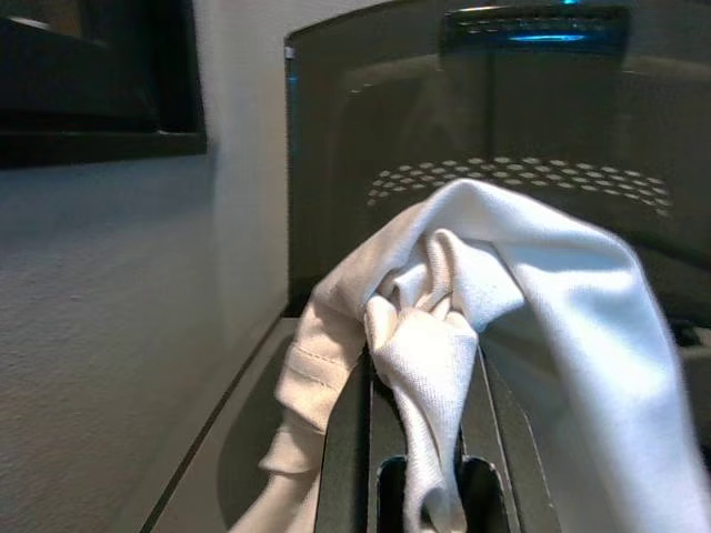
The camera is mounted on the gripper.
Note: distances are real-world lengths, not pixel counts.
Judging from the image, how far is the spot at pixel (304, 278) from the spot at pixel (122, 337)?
About 194 millimetres
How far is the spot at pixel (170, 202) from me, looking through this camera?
About 522 millimetres
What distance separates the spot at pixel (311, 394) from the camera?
About 120 millimetres
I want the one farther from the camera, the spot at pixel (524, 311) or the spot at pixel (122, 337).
The spot at pixel (122, 337)
